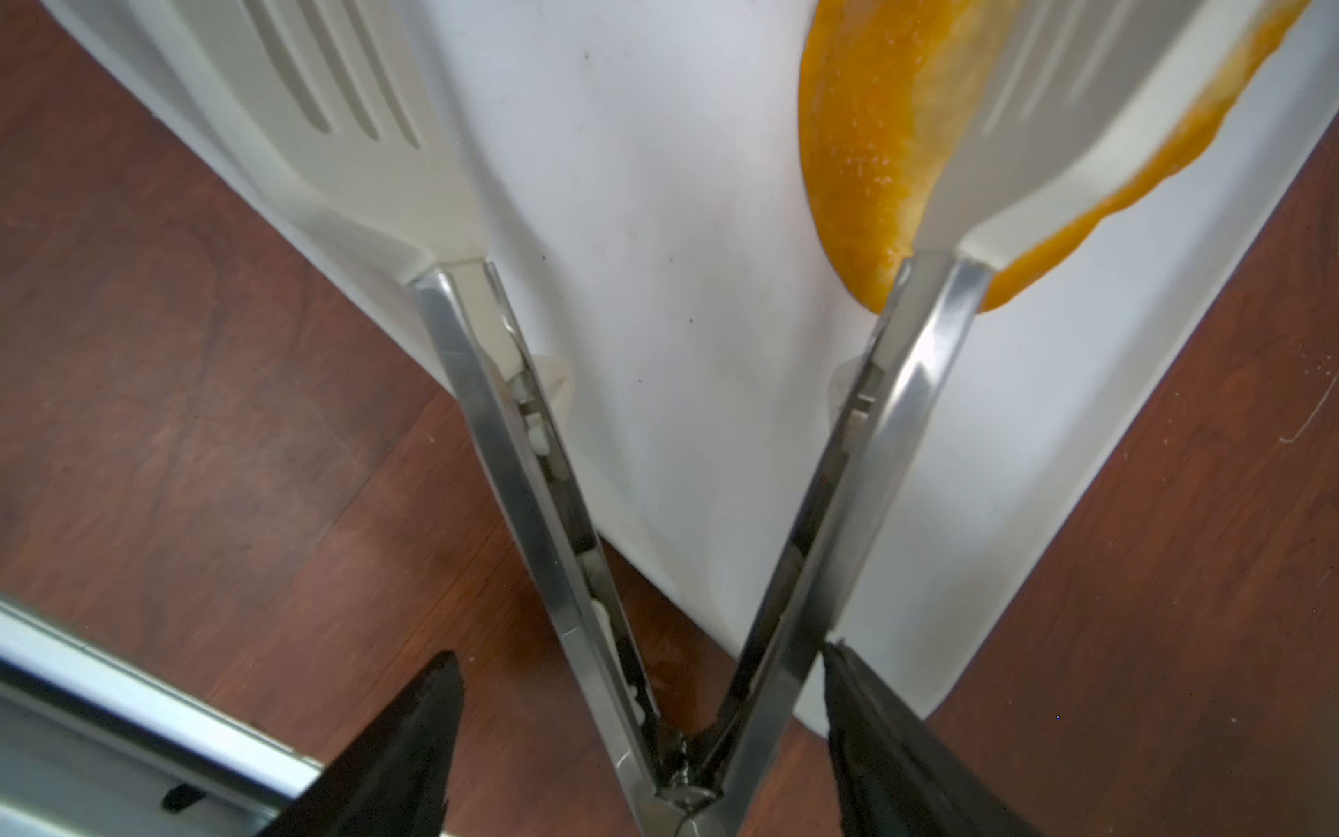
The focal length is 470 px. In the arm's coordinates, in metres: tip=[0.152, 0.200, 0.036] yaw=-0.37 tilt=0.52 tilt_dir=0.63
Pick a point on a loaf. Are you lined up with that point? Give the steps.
Loaf: at (862, 145)
Where the gripper would land: (618, 616)
Error right in the image ≈ 0.050 m
Error up in the image ≈ 0.107 m
Image right, in the arm's axes = (cos(yaw), sin(yaw)) = (cos(-0.37), sin(-0.37)) = (0.932, -0.362)
Image up, in the arm's axes = (-sin(yaw), cos(yaw)) = (0.362, 0.932)
Move = error right × image right + error up × image up = 0.050 × (0.932, -0.362) + 0.107 × (0.362, 0.932) = (0.085, 0.082) m
New position = tip + move = (0.152, 0.200) + (0.085, 0.082) = (0.237, 0.282) m
Length of the move = √(0.085² + 0.082²) = 0.118 m
Lined up (within 0.02 m)? 0.118 ≥ 0.02, so no
